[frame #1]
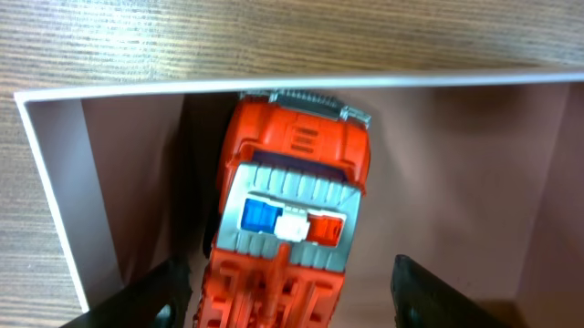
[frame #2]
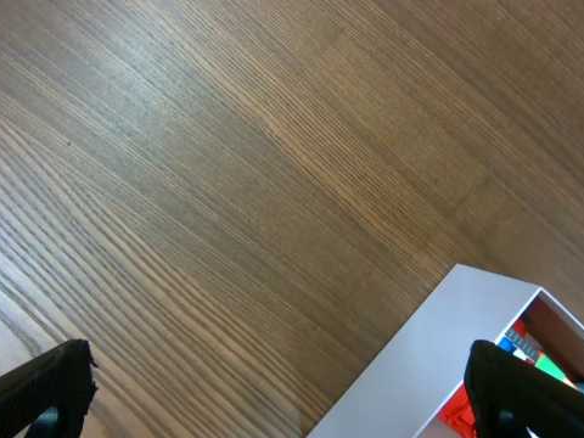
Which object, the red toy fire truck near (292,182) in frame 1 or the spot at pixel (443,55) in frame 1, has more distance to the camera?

the spot at pixel (443,55) in frame 1

